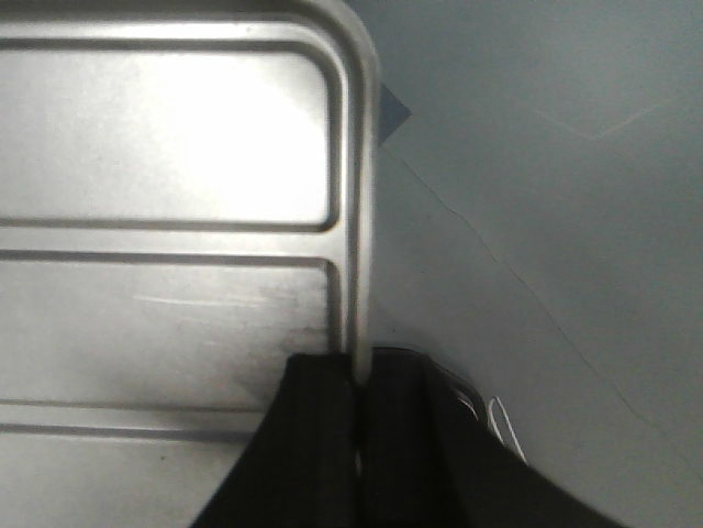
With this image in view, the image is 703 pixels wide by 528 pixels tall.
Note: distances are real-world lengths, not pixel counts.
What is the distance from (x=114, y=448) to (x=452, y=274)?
0.91 m

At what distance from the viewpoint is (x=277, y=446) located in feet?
0.26

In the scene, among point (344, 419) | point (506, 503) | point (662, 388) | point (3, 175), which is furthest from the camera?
point (662, 388)

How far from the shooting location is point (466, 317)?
1001 mm

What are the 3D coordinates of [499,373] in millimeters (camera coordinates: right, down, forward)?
(270, 232, 992)

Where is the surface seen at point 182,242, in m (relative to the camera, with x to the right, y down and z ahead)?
(-0.036, -0.001, 0.116)

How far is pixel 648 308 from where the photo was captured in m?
0.97

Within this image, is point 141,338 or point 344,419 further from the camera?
point 141,338

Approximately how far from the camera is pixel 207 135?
0.11 m

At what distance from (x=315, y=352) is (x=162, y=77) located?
0.211ft

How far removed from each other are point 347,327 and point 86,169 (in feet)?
0.21

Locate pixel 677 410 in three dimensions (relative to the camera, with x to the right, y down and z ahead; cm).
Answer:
(56.7, 28.6, 95.0)

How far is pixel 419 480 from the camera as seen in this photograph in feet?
0.26

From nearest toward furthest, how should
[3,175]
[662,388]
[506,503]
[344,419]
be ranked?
1. [506,503]
2. [344,419]
3. [3,175]
4. [662,388]

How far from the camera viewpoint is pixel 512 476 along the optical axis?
70 millimetres

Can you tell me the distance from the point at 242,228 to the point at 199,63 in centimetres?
3.4

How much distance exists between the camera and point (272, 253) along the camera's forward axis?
11.5 cm

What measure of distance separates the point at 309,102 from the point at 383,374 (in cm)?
5.5

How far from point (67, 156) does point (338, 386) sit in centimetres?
7.4

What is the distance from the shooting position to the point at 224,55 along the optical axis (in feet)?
0.35

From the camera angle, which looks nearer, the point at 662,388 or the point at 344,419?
the point at 344,419

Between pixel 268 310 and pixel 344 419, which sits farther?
pixel 268 310

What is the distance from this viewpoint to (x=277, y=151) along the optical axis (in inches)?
4.36
